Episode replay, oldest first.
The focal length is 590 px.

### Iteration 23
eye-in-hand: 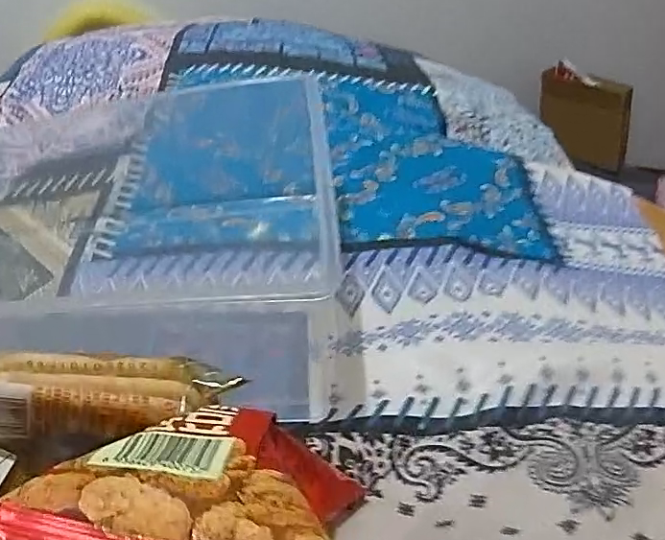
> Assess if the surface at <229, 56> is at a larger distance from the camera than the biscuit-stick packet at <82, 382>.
Yep.

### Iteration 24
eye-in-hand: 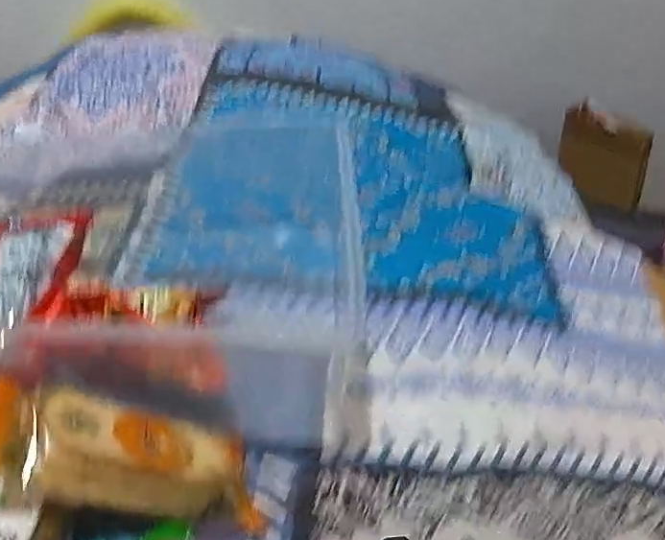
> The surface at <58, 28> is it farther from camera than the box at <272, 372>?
Yep.
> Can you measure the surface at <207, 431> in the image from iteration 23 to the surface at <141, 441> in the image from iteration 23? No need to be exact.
Approx. 2cm.
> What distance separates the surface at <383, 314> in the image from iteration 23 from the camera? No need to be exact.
Approx. 27cm.
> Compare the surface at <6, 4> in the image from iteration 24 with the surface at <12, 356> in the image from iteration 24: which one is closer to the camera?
The surface at <12, 356> in the image from iteration 24.
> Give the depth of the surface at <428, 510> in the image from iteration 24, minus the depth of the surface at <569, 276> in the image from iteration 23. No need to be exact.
-7cm.
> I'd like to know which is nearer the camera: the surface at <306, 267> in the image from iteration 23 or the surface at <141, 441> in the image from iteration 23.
The surface at <141, 441> in the image from iteration 23.
